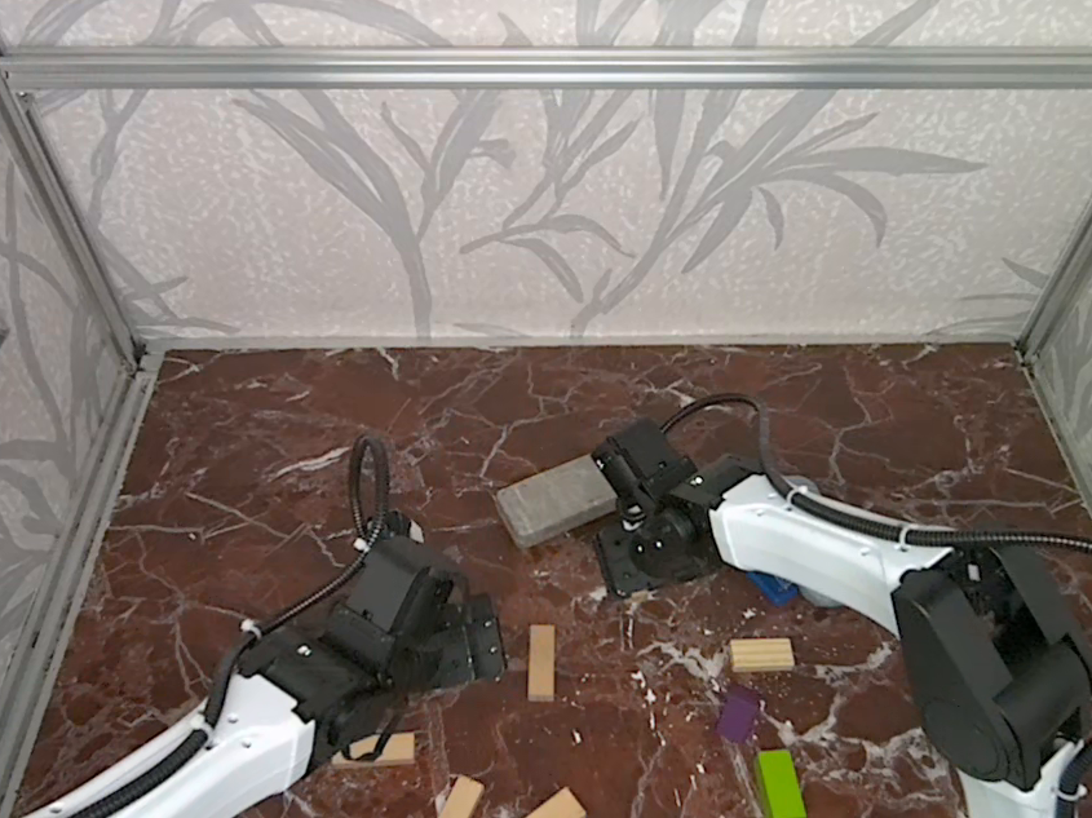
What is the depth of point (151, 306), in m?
1.230
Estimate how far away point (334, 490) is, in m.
1.097
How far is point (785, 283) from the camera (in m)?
1.221
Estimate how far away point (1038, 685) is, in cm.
54.2
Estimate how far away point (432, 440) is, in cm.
114.2
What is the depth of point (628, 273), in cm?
120.5
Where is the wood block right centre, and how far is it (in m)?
(748, 653), 0.958 m
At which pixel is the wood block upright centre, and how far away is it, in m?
(544, 677), 0.940 m
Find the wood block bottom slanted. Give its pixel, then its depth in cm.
(467, 792), 86.7 cm
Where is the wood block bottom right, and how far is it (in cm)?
(564, 814), 83.8 cm
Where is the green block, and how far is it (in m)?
(782, 792), 0.848 m
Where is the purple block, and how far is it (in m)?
(739, 716), 0.916 m
